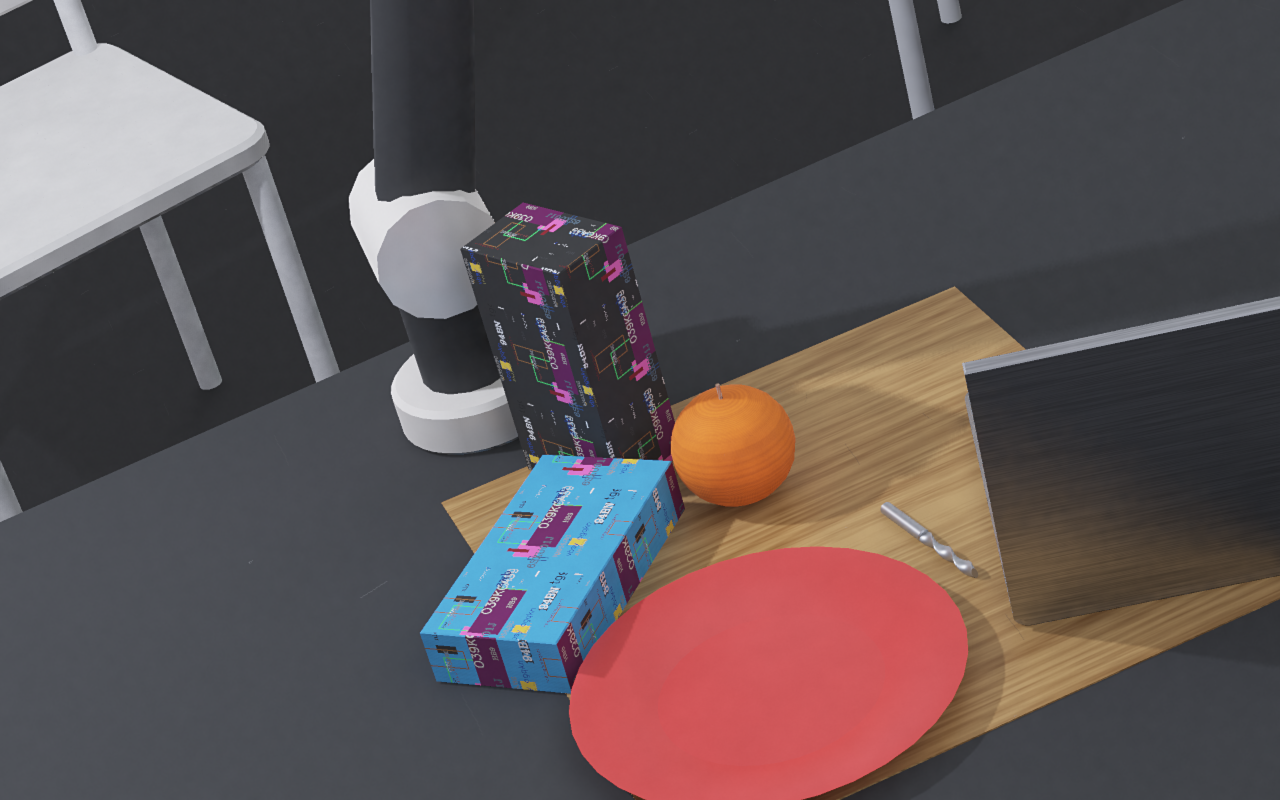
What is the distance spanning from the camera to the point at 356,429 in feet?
6.314

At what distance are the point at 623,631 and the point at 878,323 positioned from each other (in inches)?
13.57

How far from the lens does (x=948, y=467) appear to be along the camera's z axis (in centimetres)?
172.6

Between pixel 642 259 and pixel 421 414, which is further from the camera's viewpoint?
pixel 642 259

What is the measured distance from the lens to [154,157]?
9.681ft

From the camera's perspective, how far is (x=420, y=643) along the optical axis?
1.704 m

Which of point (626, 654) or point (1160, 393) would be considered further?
point (626, 654)

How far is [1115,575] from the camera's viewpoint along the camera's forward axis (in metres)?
1.555

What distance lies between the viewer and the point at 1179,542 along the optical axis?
1538 mm

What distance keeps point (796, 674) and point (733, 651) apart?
1.84 inches

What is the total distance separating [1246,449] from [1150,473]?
51 millimetres

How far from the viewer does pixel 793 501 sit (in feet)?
5.690

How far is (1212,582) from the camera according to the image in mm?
1567

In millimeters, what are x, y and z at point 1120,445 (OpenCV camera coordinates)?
(248, 23, 1473)

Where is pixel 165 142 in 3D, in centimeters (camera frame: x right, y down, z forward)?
(-49.5, -26.9, 297.5)

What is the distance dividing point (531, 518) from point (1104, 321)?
0.396 metres

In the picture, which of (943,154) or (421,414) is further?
(943,154)
